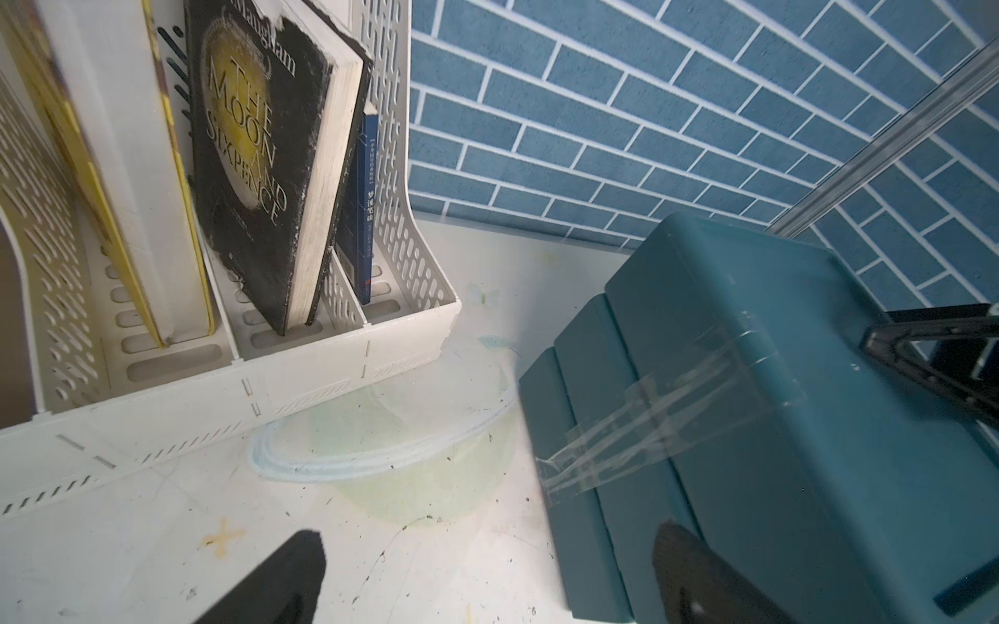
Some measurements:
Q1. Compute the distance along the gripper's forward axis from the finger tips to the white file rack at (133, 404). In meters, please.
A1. 0.088

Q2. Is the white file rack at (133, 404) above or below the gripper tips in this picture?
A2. above

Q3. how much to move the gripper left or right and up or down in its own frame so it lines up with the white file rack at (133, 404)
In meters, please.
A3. left by 0.193 and down by 0.032

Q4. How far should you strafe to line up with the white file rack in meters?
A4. left by 0.193

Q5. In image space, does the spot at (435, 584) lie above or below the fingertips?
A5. below

